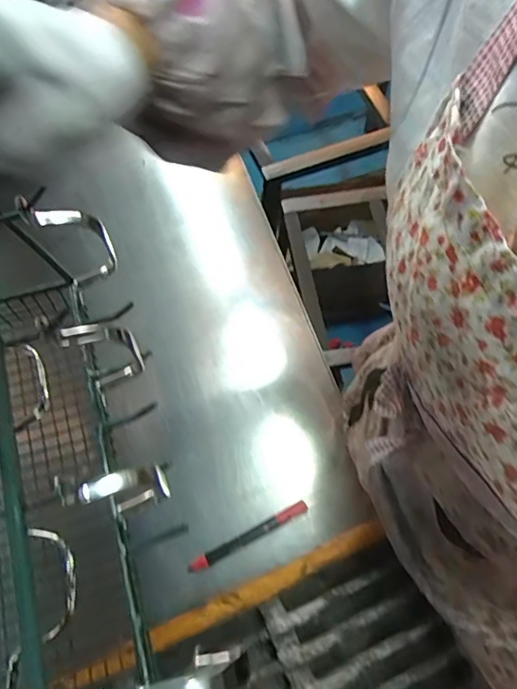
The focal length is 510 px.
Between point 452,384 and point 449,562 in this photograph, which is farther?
point 449,562

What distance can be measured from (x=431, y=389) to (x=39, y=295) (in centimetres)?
33.1

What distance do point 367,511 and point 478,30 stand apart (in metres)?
0.574

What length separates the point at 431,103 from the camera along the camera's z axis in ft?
0.788

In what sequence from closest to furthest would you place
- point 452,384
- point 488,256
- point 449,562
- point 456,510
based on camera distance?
point 488,256
point 452,384
point 456,510
point 449,562

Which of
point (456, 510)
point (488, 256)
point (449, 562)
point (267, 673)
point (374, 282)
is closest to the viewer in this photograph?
point (488, 256)

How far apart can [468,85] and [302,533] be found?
55.7 centimetres

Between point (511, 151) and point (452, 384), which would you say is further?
point (452, 384)

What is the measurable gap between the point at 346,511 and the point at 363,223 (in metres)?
0.907

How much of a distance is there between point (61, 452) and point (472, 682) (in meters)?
0.474

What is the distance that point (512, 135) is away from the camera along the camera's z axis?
0.614 ft

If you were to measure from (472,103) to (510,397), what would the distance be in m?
0.117

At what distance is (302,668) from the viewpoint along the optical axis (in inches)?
20.10

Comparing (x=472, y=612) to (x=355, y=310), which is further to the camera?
(x=355, y=310)

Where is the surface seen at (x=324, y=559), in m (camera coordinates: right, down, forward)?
(0.071, 0.231, 0.547)

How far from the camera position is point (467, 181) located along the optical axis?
19.0 cm

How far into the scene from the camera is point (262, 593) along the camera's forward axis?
534 millimetres

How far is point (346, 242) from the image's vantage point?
130.4 cm

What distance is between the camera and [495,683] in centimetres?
41.7

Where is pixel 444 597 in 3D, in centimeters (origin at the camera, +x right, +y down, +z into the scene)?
(14.3, 19.5, 39.3)

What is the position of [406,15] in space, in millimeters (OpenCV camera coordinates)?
(71, -157, 243)

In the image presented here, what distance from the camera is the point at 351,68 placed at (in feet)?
1.072

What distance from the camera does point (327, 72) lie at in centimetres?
33.1
